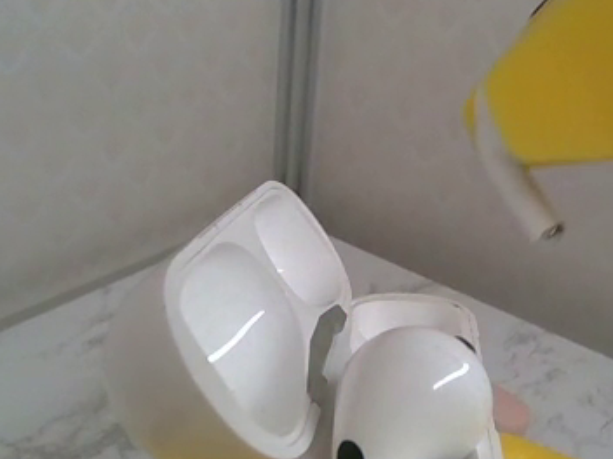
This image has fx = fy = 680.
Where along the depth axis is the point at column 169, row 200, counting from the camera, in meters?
Somewhere near 0.770 m.
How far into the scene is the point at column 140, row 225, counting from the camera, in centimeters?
75.1 cm.
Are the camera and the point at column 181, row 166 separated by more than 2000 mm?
nope
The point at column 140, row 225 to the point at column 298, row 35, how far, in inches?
Straight line: 11.2 in.
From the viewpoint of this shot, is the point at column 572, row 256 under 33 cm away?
nope
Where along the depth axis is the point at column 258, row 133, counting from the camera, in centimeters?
84.8 cm.
